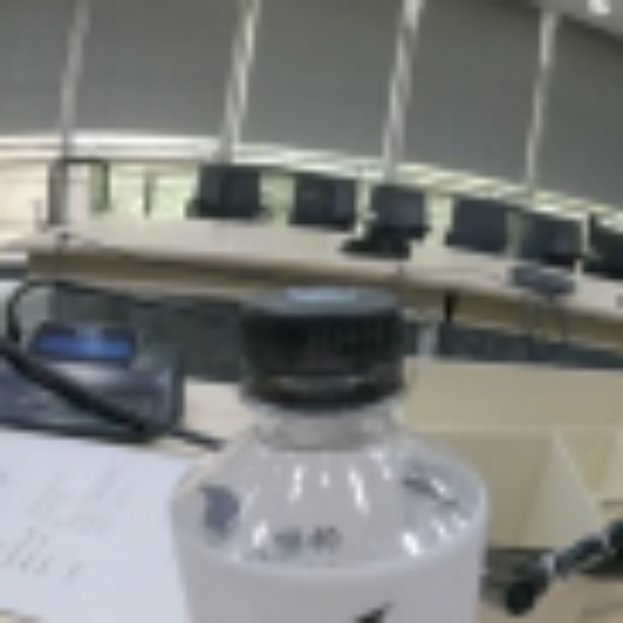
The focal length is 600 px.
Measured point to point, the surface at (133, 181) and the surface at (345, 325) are 506.9 centimetres apart.
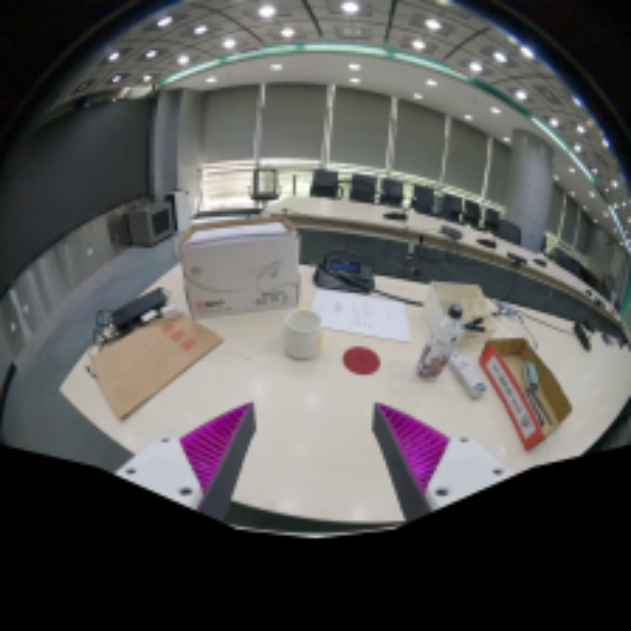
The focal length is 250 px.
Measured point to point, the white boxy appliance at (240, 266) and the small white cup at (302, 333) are 24.6 centimetres apart.
